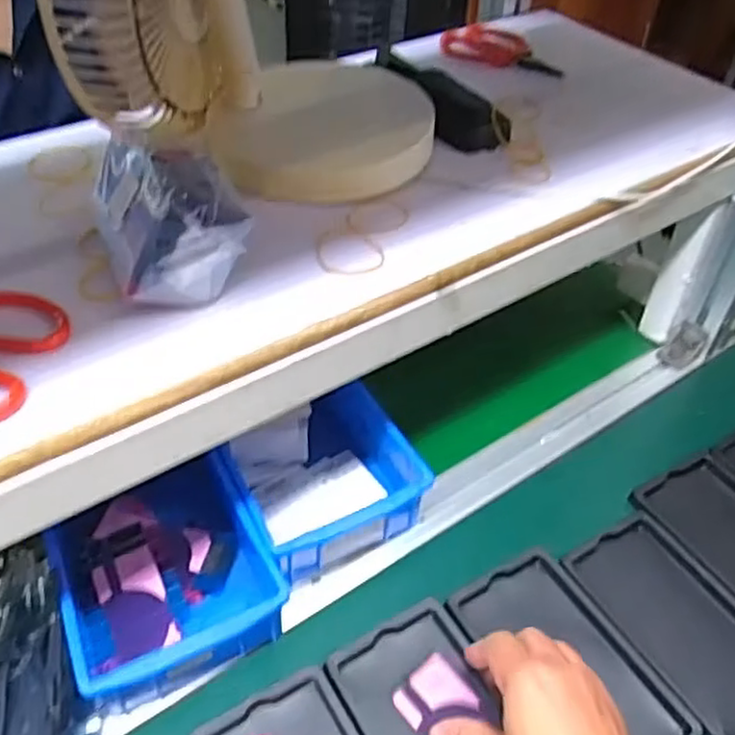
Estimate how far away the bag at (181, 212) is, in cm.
39.0
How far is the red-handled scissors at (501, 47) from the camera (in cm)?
68.4
